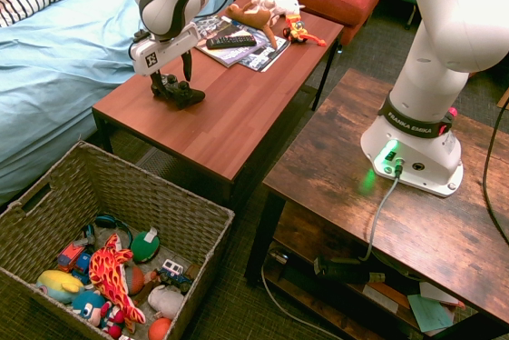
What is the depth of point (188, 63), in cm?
98.0
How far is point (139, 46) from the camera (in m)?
0.845
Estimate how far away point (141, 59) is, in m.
0.849
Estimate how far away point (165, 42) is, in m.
0.872
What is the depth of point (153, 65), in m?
0.885
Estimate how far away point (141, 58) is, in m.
0.850
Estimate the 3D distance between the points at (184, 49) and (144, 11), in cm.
24.0
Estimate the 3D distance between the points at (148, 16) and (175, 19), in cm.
5.7
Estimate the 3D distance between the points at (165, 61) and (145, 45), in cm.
7.5
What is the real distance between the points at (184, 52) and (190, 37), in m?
0.042
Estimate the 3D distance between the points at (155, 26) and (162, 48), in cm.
17.6
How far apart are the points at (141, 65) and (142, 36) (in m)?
0.068
